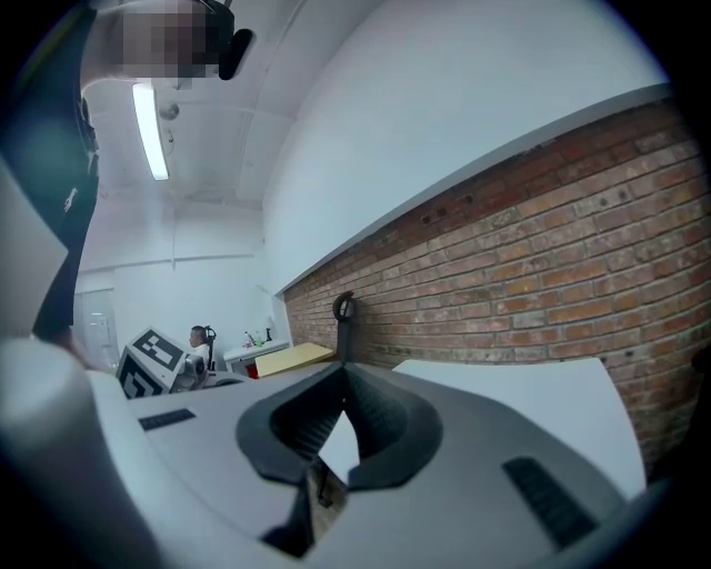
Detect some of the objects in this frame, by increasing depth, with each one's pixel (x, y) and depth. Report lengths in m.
1. yellow board: [307, 353], 1.292 m
2. white desk: [239, 353], 1.474 m

